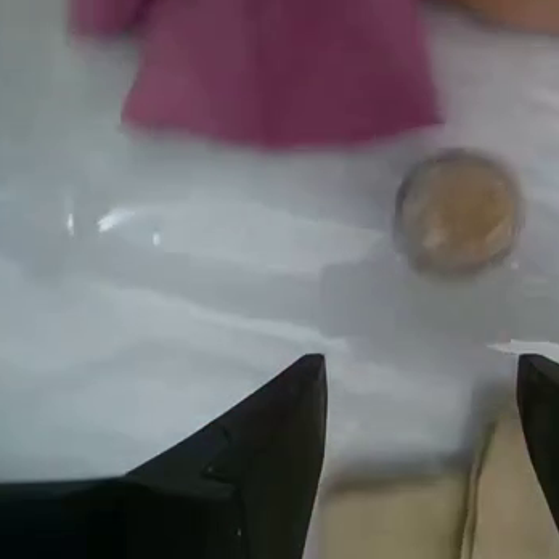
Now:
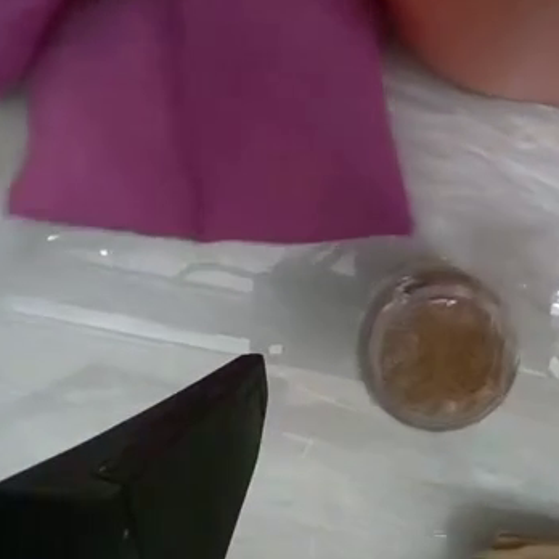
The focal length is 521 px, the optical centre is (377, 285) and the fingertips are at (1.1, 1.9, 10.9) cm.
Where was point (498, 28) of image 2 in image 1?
out of view
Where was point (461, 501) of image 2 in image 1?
[482, 384]
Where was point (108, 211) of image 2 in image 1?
[196, 122]
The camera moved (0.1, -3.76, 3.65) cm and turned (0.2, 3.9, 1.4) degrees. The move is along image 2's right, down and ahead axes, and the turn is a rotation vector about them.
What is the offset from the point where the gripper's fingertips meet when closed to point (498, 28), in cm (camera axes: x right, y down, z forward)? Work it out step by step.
In image 1: out of view, so can't triangulate
Depth by eye ~ 11.1 cm
Right of the camera = (x - centre x) * depth / focal length = (498 - 377) * 11.1 / 521 = 2.6 cm
Down from the camera = (y - centre y) * depth / focal length = (28 - 285) * 11.1 / 521 = -5.5 cm
From the fingertips = (right, down, depth) - fingertips = (2.6, -5.5, 11.1) - (1.1, 1.9, 10.9) = (1.5, -7.4, 0.2) cm
Between the fingers? no
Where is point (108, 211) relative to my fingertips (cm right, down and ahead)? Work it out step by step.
In image 1: (196, 122)
Lens distortion: small
Without the rotation = (196, 122) rotated by (-0.2, -3.9, -1.4) degrees = (151, 125)
Shift in y = 125 - 211 = -86 px
Pixels from centre = 125 - 285 = -160 px
Depth = (focal length * move down - pixels from centre * move ahead) / shift = (521 * (-3.76) - (-160) * 3.65) / (-86) = (-1958.96 - (-584)) / (-86) = -1374.96 / (-86) = 16.0 cm
Right of the camera = (x - centre x) * depth / focal length = (108 - 377) * 16.0 / 521 = -8.3 cm
Down from the camera = (y - centre y) * depth / focal length = (211 - 285) * 16.0 / 521 = -2.3 cm
From the fingertips = (right, down, depth) - fingertips = (-8.3, -2.3, 16.0) - (1.1, 1.9, 10.9) = (-9.4, -4.2, 5.1) cm
Between the fingers? no
